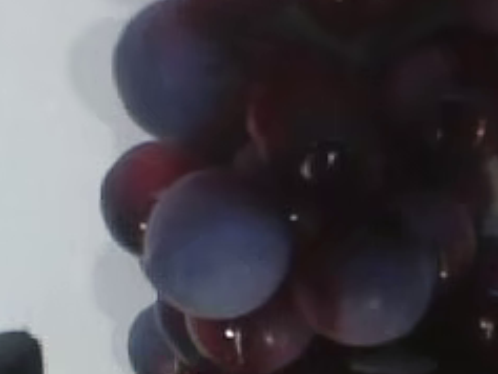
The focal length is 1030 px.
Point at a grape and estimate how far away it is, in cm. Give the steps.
Pixel: (219, 244)
Edge pixels: (163, 195), (267, 299)
Size in the image = √((267 − 163)² + (299 − 195)²) = 147 px
Physical size ≈ 1.8 cm
Distance from the camera = focal length × physical size ÷ size in the image = 1030 × 1.8 ÷ 147 = 12.6 cm
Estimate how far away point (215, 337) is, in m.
0.136
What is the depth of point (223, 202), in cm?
12.0
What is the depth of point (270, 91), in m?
0.124
